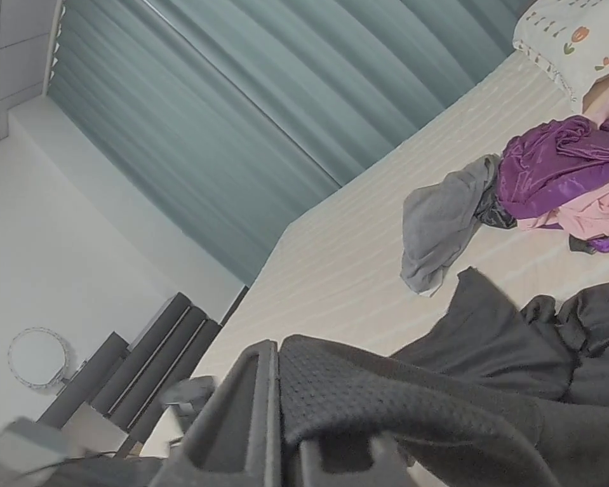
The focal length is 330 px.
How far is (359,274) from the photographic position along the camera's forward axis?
92.3 cm

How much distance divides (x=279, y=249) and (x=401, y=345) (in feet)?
3.939

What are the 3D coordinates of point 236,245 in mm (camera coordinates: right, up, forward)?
(-588, -25, 2842)

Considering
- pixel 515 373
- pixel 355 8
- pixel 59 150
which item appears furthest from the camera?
pixel 59 150

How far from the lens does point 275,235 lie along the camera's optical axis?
2576 millimetres

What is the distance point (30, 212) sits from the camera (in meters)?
2.417

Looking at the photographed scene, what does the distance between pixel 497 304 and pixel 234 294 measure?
2.869m

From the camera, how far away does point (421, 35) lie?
1.329m

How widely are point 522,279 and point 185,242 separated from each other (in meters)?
2.921

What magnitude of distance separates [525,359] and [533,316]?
0.056 m

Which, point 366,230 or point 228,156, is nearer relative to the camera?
point 366,230

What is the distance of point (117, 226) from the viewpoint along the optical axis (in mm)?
2633

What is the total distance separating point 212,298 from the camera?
300.7 cm

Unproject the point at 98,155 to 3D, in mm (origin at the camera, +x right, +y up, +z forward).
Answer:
(-1964, 772, 2678)

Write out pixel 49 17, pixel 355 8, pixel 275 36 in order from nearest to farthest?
pixel 355 8 < pixel 275 36 < pixel 49 17

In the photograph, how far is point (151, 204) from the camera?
2900mm

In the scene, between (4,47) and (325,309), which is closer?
(325,309)

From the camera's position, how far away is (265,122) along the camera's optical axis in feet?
6.323

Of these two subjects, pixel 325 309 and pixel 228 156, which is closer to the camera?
pixel 325 309

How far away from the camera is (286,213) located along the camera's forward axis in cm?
237.5

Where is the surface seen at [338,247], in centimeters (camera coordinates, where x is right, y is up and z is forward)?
(11.8, -1.7, 116.5)

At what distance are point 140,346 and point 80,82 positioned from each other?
2326 mm

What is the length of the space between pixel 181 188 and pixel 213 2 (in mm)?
1552
